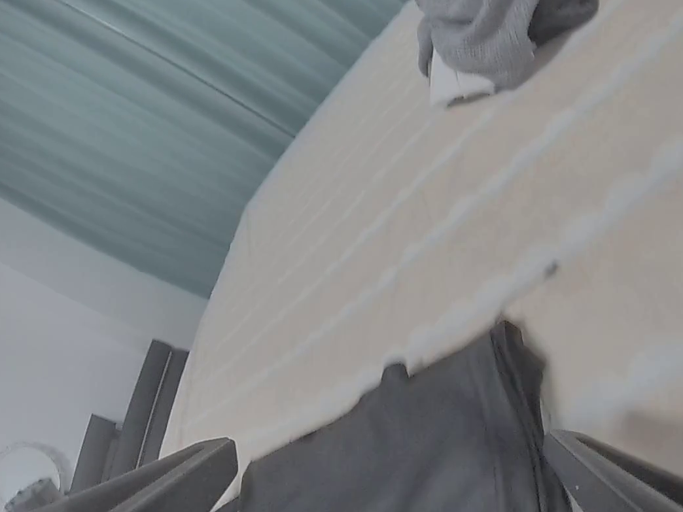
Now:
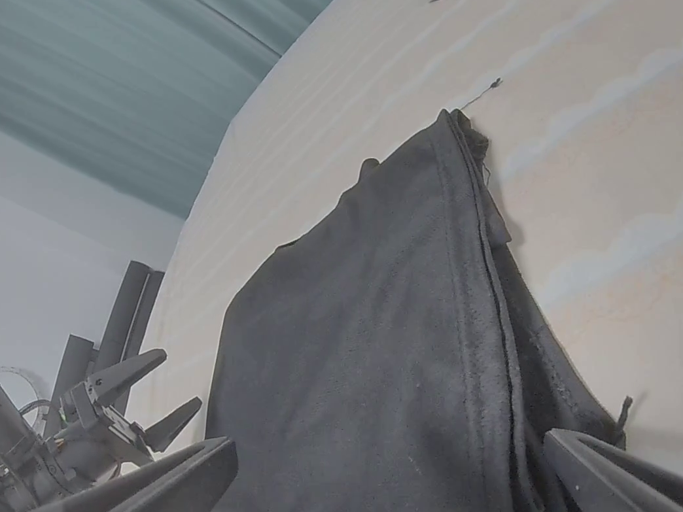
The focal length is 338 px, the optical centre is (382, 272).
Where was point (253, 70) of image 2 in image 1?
[266, 150]
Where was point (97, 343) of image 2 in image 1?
[119, 423]
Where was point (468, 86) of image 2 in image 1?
[513, 263]
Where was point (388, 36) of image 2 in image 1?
[401, 148]
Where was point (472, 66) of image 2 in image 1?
[513, 227]
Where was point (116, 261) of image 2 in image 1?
[137, 340]
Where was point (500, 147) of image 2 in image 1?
[565, 383]
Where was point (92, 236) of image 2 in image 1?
[113, 315]
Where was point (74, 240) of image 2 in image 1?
[95, 319]
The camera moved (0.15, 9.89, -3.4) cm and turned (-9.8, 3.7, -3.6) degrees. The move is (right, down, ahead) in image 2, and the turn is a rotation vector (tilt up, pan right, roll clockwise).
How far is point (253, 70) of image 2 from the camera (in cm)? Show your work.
Same point in image 1: (266, 150)
Lens distortion: too large to triangulate
Estimated depth ≈ 145.4 cm
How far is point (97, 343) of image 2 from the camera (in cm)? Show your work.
Same point in image 1: (119, 423)
Lens distortion: too large to triangulate
Estimated depth ≈ 182.3 cm
